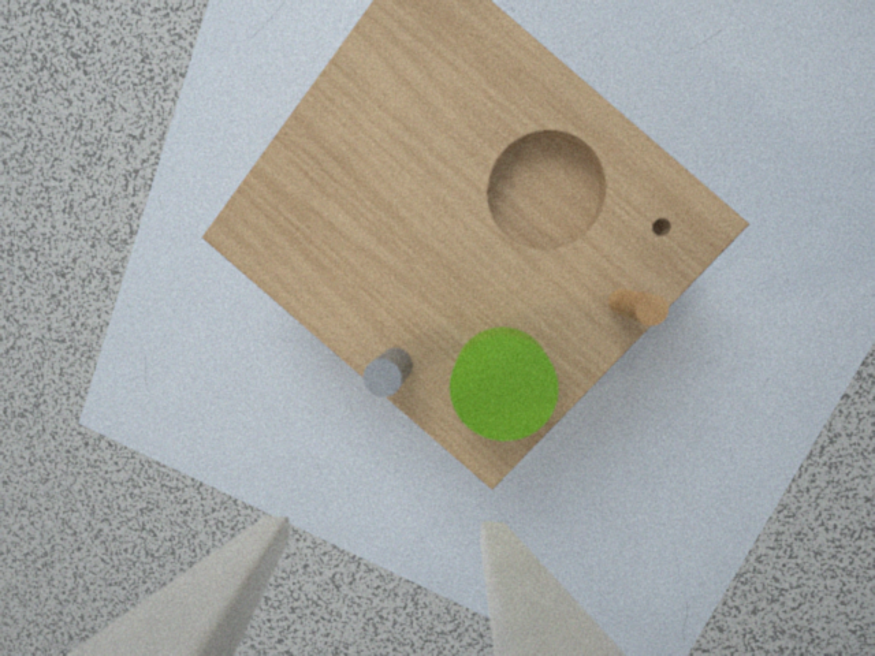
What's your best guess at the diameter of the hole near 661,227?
0.005 m.
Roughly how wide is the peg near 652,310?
0.007 m.
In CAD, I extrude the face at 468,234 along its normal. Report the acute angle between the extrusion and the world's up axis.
0°.
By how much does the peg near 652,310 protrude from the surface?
0.027 m.
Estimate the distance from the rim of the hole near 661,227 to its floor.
0.006 m.
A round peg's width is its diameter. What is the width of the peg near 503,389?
0.028 m.
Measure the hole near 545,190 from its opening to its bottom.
0.009 m.
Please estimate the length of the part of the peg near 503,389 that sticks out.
0.018 m.
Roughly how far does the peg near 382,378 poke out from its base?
0.018 m.
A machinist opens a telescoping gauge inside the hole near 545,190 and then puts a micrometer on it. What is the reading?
0.033 m.
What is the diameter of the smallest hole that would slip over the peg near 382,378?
0.010 m.
